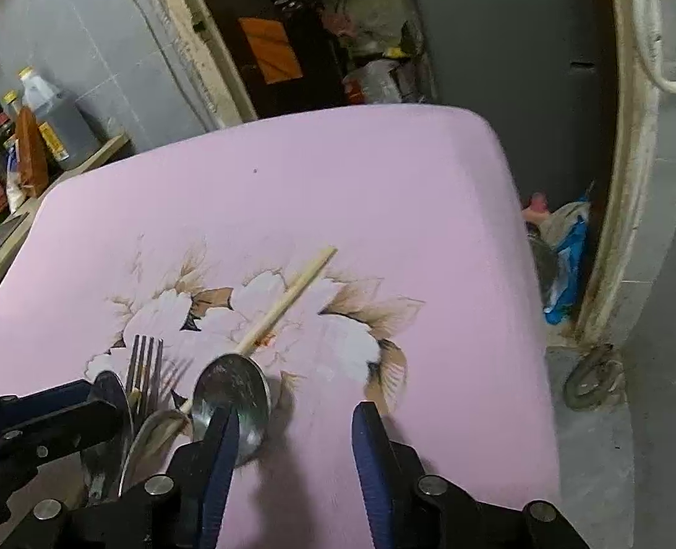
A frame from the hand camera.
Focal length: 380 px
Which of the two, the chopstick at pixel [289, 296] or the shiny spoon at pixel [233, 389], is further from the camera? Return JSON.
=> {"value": "chopstick"}
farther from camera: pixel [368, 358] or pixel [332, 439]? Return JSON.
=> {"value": "pixel [368, 358]"}
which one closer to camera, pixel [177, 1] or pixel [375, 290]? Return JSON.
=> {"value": "pixel [375, 290]"}
